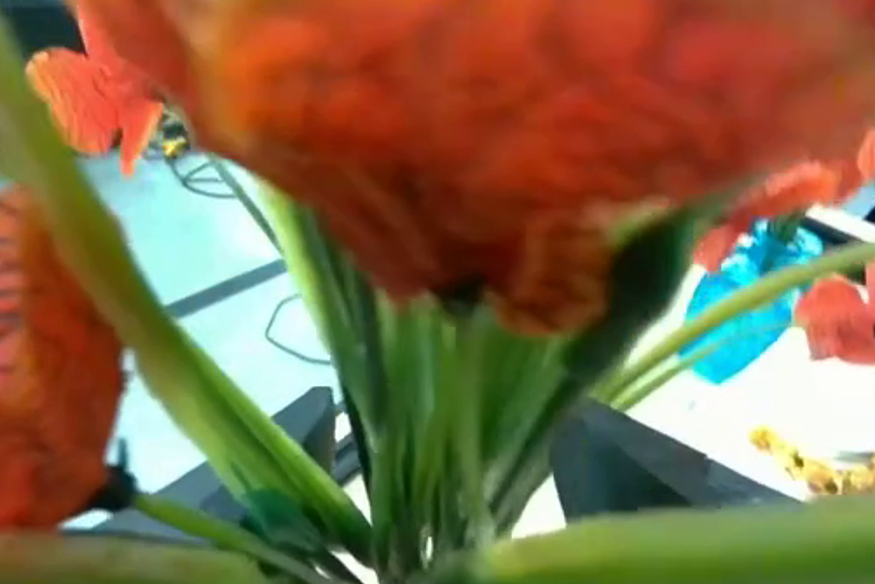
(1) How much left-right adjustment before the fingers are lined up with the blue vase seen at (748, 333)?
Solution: 0.262 m right
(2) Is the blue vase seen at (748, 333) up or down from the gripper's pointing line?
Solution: Down
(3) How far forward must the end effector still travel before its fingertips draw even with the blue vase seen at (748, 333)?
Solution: About 0.303 m
